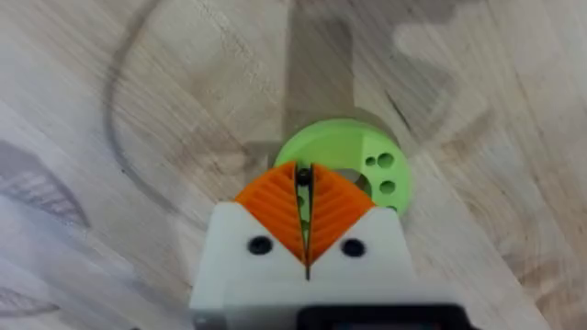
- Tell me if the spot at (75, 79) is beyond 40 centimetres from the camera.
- No
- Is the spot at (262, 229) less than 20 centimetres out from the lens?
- Yes
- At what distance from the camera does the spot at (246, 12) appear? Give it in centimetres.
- 18.1 centimetres
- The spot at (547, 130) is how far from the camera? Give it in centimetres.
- 21.2 centimetres
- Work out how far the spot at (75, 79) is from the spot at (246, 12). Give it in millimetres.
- 109 millimetres
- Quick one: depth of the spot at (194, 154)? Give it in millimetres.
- 221 millimetres
